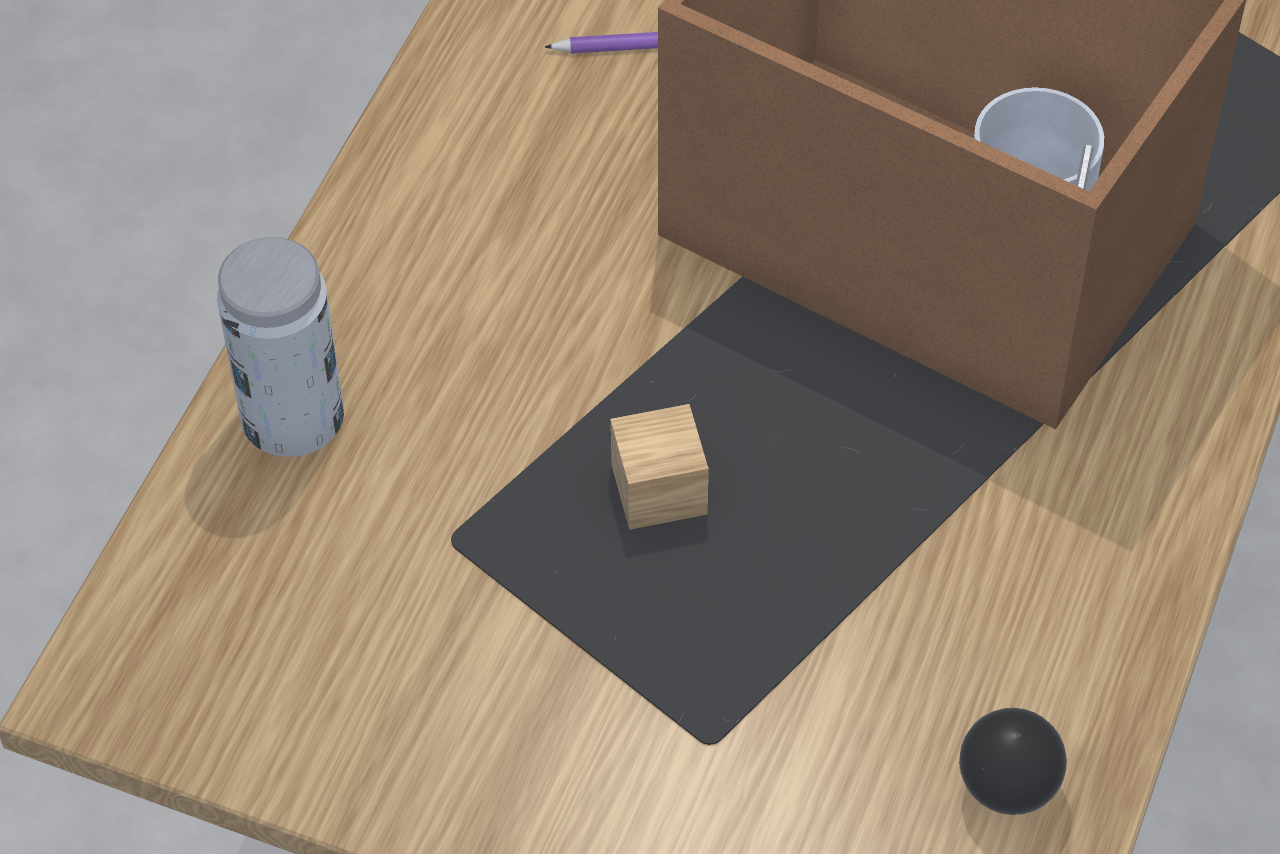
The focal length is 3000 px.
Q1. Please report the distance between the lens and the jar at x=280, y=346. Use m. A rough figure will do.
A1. 1.8

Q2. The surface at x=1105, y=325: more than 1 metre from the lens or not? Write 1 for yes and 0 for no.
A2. 1

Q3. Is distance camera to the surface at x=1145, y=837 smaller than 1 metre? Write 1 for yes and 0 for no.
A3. 0

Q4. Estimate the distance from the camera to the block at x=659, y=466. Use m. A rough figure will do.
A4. 1.8

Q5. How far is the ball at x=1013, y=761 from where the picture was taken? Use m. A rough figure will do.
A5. 1.7

